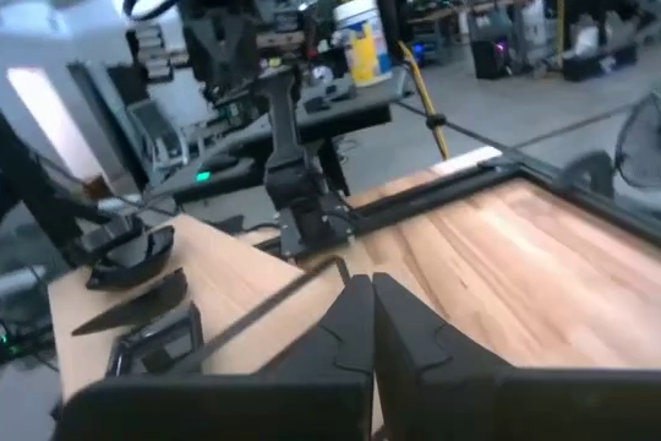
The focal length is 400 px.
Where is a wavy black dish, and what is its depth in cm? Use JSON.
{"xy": [131, 263], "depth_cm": 40.8}
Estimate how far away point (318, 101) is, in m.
1.061
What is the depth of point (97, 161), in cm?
478.5
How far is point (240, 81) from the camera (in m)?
0.388
